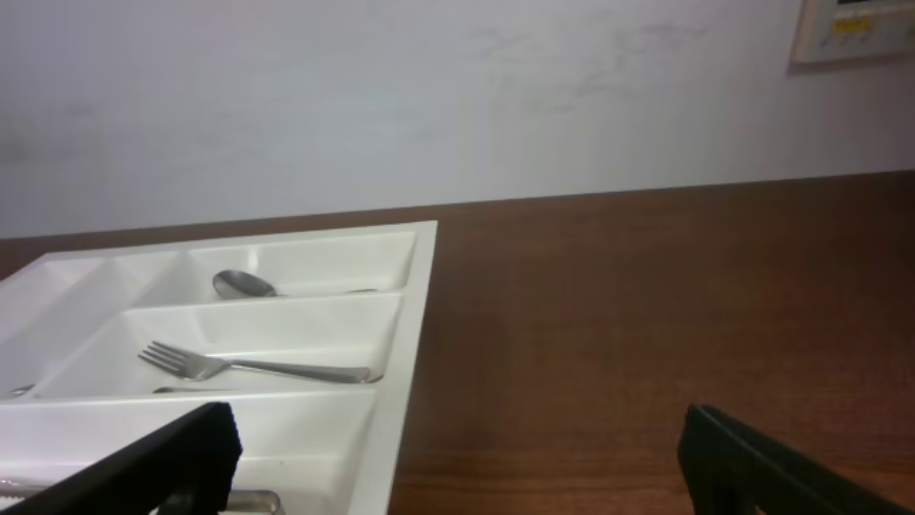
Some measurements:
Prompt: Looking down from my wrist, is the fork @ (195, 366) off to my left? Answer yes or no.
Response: yes

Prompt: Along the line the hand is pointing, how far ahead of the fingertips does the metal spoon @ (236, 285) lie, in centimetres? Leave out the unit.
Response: 33.5

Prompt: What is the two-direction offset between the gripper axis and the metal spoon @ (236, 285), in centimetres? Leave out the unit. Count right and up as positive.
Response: -21.9, -14.8

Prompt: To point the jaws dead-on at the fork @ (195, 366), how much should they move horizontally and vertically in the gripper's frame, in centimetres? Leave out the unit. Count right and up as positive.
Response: -21.3, -16.8

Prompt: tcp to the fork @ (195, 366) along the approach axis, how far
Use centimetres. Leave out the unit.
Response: 23.2

